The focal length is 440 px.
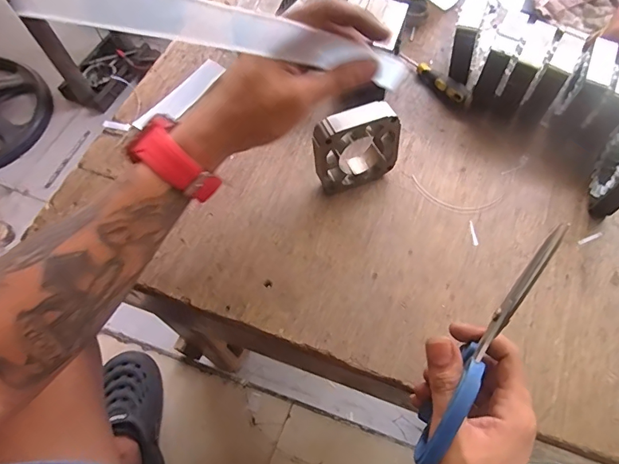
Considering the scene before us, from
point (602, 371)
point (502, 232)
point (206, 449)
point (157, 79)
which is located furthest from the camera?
point (206, 449)

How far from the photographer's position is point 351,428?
0.793 metres

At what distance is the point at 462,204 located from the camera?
0.433 m

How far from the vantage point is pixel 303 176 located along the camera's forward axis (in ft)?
1.495

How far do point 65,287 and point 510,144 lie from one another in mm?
436

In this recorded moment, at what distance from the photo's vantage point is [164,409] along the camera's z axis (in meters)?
0.820

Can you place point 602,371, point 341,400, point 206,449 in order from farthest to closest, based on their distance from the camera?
point 341,400
point 206,449
point 602,371

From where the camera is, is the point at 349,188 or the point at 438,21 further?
the point at 438,21

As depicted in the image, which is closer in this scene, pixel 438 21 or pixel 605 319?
pixel 605 319

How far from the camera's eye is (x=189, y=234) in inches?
16.93

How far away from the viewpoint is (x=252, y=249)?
421mm

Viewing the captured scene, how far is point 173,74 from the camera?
52.8 centimetres

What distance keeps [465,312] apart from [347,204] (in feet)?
0.506

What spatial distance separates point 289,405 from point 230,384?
11.8cm

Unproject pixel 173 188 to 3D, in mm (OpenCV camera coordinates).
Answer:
(-96, -31, 324)

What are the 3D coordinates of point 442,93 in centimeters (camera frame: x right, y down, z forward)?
(15.4, -16.0, 49.4)

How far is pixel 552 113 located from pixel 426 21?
0.200m

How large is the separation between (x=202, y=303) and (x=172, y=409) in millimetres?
518

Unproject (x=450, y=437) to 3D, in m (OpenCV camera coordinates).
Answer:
(0.086, 0.126, 0.259)

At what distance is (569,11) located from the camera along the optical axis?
53.8cm

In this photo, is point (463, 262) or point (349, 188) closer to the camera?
point (463, 262)

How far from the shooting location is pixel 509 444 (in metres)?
0.260
